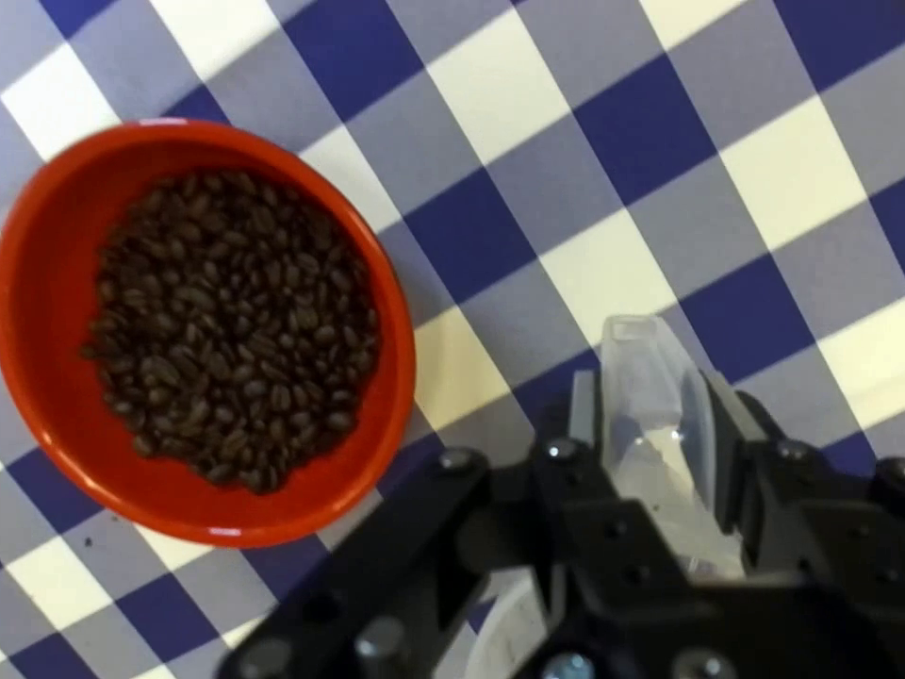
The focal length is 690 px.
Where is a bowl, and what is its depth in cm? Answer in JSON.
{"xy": [61, 330], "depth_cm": 29.4}
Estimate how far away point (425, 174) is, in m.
0.29
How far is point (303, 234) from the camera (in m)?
0.29
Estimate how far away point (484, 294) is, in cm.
30.5
